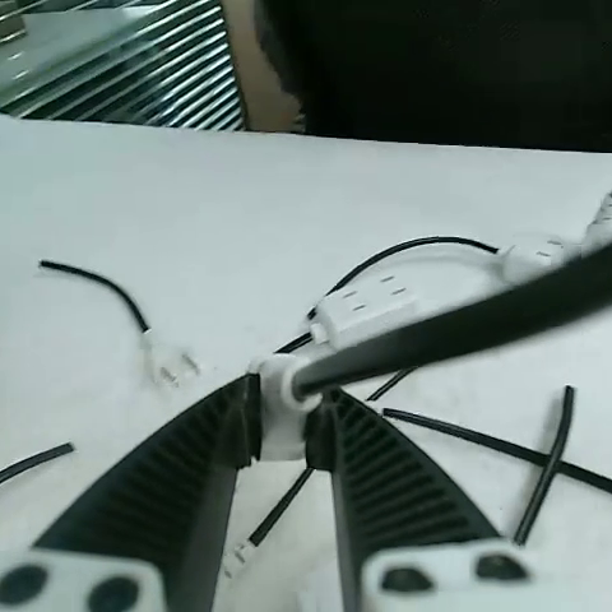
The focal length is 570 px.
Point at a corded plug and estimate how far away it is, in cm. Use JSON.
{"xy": [170, 364], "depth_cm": 29.6}
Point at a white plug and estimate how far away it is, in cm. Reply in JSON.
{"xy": [376, 305], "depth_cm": 29.1}
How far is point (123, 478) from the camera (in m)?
0.096
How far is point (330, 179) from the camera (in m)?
0.446
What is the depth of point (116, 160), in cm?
53.2
